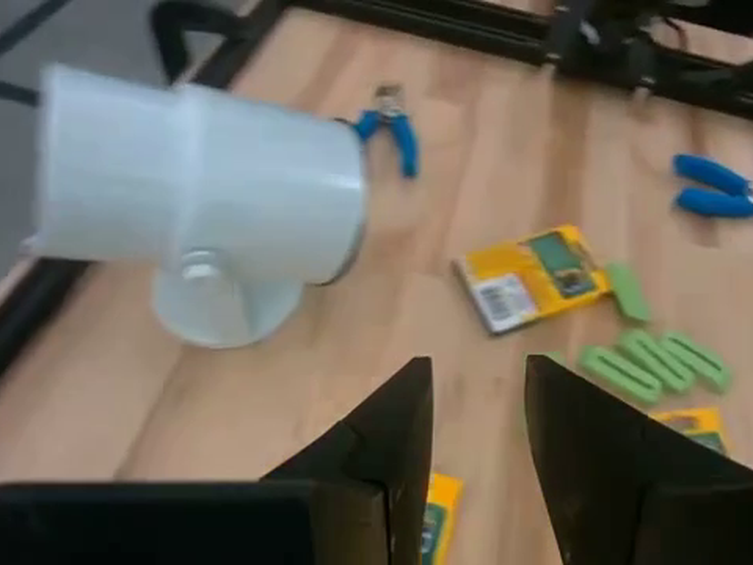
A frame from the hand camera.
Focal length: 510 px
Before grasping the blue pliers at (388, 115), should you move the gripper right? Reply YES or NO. NO.
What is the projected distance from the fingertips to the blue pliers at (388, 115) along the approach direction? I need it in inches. 16.3 inches from the fingertips.
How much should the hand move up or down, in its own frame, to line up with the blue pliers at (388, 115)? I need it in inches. Shift 1.8 inches up.
